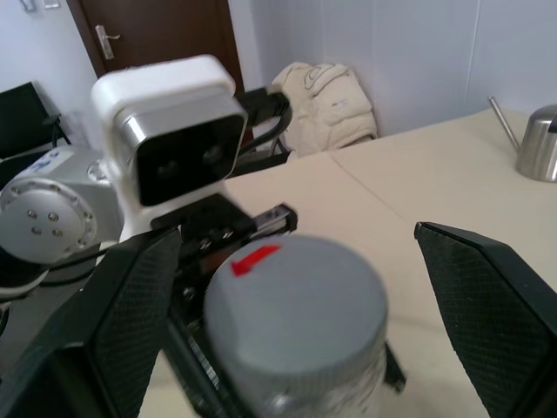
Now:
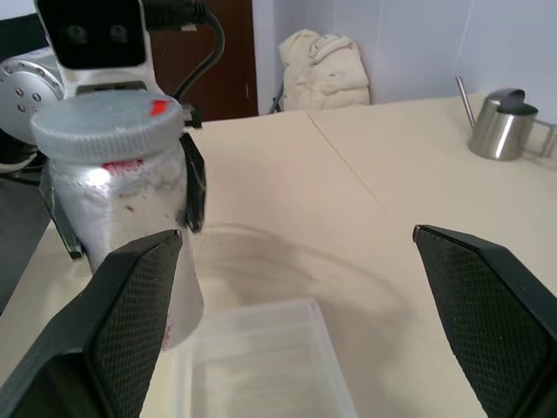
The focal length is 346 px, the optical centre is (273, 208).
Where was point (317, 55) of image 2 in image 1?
[314, 86]
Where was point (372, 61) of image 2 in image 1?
[374, 85]
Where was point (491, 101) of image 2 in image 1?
[538, 120]
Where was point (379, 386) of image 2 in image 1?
out of view
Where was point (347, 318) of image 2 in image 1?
out of view
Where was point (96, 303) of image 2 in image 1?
on the gripper
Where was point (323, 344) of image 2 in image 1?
out of view
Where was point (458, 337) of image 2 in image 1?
on the gripper
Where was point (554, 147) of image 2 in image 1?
out of view
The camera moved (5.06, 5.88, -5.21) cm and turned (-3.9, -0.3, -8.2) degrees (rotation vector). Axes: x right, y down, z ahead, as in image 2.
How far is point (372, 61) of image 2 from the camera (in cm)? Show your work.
Match in image 1: (374, 85)
Lens distortion: small
With the camera's turn undone = (374, 85) rotated by (3.9, 0.3, 8.2) degrees = (397, 74)
Shift in x = 397 − 372 = 25 px
Pixels from centre = 397 − 273 = 124 px
Depth = (focal length × move right − pixels from centre × move ahead) ÷ shift = (346 × 5.06 − 124 × (-5.21)) ÷ 25 = (1750.76 − (-646.04)) ÷ 25 = 2396.8 ÷ 25 = 95.9 cm
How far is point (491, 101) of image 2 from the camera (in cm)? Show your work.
Match in image 1: (538, 120)
Lens distortion: small
With the camera's turn undone = (538, 120) rotated by (3.9, 0.3, 8.2) degrees = (557, 134)
Shift in x = 557 − 491 = 66 px
Pixels from centre = 557 − 273 = 284 px
Depth = (focal length × move right − pixels from centre × move ahead) ÷ shift = (346 × 5.06 − 284 × (-5.21)) ÷ 66 = (1750.76 − (-1479.64)) ÷ 66 = 3230.4 ÷ 66 = 48.9 cm
